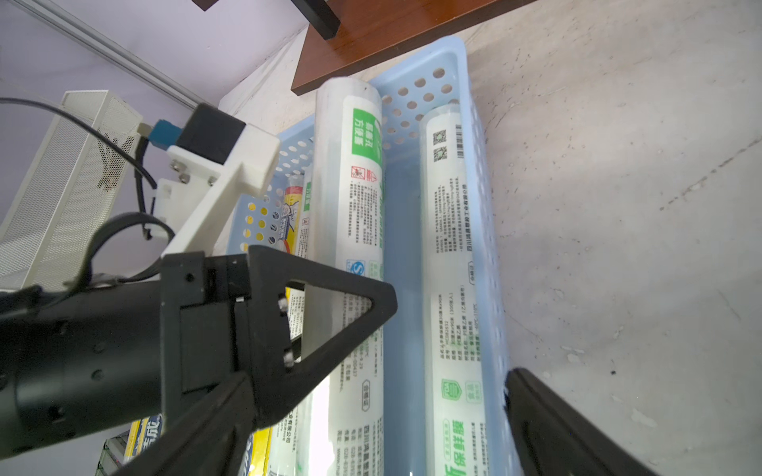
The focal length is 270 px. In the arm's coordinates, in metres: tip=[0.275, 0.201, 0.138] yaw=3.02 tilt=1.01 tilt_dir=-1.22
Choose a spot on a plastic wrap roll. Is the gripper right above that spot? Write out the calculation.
Plastic wrap roll: at (342, 410)
Where the gripper would land: (454, 373)
Gap right in the picture ≈ -0.048 m
Gap up in the picture ≈ -0.017 m
Picture right, in the arm's axes = (cos(yaw), sin(yaw)) = (cos(3.02), sin(3.02)) = (-0.993, 0.121)
Picture up, in the arm's axes = (-sin(yaw), cos(yaw)) = (-0.121, -0.993)
Move = gap right · picture right + gap up · picture up = -0.048 · (-0.993, 0.121) + (-0.017) · (-0.121, -0.993) = (0.050, 0.011) m
New position = tip + move = (0.275, 0.201) + (0.050, 0.011) = (0.325, 0.212) m
Distance to move = √(0.050² + 0.011²) = 0.051 m
Lined up (within 0.02 m)? 0.051 ≥ 0.02, so no
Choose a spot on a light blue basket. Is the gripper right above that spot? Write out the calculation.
Light blue basket: at (414, 85)
Where the gripper would land: (454, 373)
Gap right in the picture ≈ -0.004 m
Gap up in the picture ≈ 0.188 m
Picture right, in the arm's axes = (cos(yaw), sin(yaw)) = (cos(3.02), sin(3.02)) = (-0.993, 0.121)
Picture up, in the arm's axes = (-sin(yaw), cos(yaw)) = (-0.121, -0.993)
Move = gap right · picture right + gap up · picture up = -0.004 · (-0.993, 0.121) + 0.188 · (-0.121, -0.993) = (-0.019, -0.187) m
New position = tip + move = (0.275, 0.201) + (-0.019, -0.187) = (0.256, 0.014) m
Distance to move = √((-0.019)² + (-0.187)²) = 0.188 m
Lined up (within 0.02 m)? 0.188 ≥ 0.02, so no
